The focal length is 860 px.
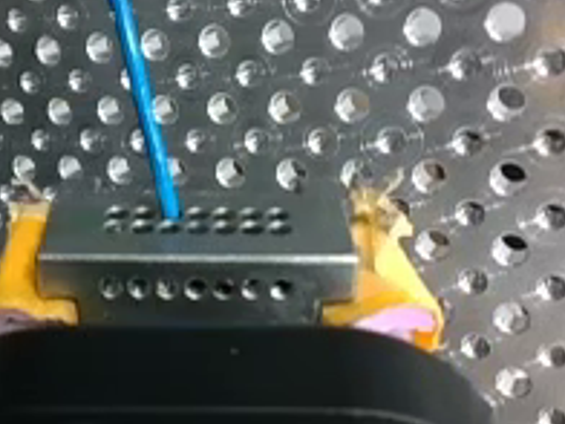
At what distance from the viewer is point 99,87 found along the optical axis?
0.269m

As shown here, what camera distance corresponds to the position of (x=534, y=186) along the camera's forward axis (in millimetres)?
231

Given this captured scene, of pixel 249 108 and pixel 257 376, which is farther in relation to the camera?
pixel 249 108

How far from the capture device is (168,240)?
11.9 centimetres

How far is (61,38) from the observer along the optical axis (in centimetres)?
26.7

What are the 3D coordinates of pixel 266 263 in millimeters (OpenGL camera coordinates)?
(-2, -7, -116)

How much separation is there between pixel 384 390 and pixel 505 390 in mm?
184

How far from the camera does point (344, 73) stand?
0.780ft

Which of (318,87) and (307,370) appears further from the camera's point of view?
(318,87)

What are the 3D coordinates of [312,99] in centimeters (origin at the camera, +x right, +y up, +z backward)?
(0.8, 3.2, -24.4)

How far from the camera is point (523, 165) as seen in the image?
230mm

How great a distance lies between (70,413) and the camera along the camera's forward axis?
78mm

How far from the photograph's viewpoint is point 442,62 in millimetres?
227

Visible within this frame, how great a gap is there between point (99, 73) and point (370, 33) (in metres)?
0.088

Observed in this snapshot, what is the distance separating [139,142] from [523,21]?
0.395 ft

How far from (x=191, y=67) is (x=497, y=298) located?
109mm

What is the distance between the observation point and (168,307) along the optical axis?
12.0 centimetres

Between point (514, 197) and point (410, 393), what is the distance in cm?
15.9

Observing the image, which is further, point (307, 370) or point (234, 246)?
point (234, 246)

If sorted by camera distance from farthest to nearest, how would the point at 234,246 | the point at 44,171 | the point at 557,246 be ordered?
the point at 44,171 → the point at 557,246 → the point at 234,246

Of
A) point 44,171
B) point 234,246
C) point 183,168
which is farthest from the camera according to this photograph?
point 44,171

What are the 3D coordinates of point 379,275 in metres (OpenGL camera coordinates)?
(0.014, -0.009, -0.125)

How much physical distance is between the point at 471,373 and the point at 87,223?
16.4 centimetres
